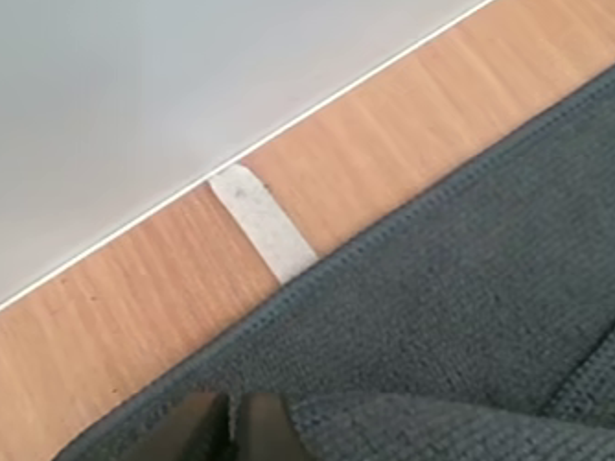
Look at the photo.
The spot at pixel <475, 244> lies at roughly 17.6 cm from the camera.
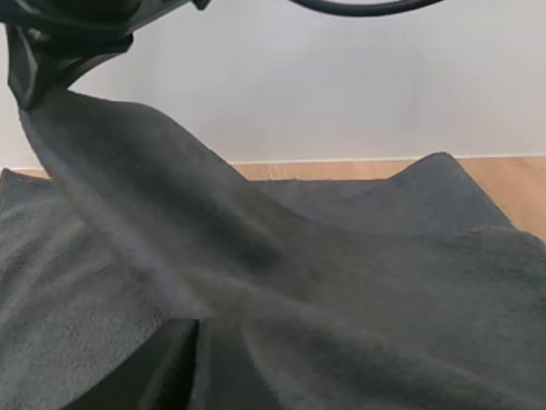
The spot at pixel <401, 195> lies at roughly 43.1 cm from the camera.
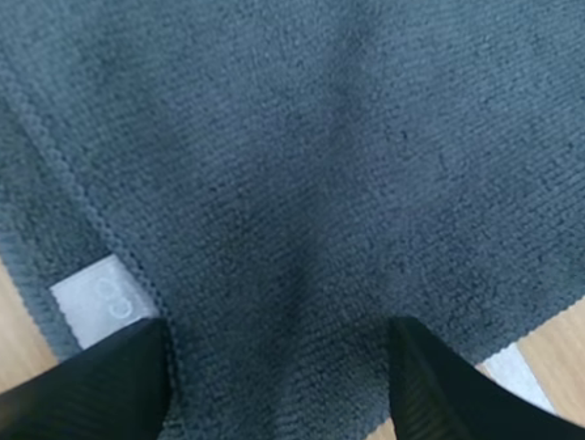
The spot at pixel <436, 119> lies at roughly 13.1 cm from the camera.
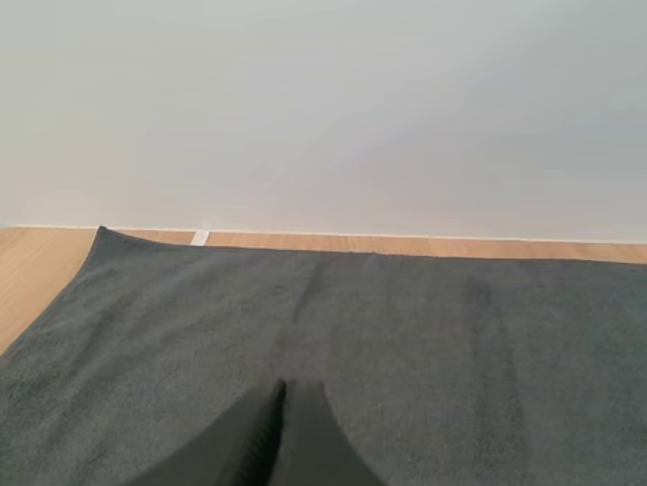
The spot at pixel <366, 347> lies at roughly 35.3 cm from the camera.
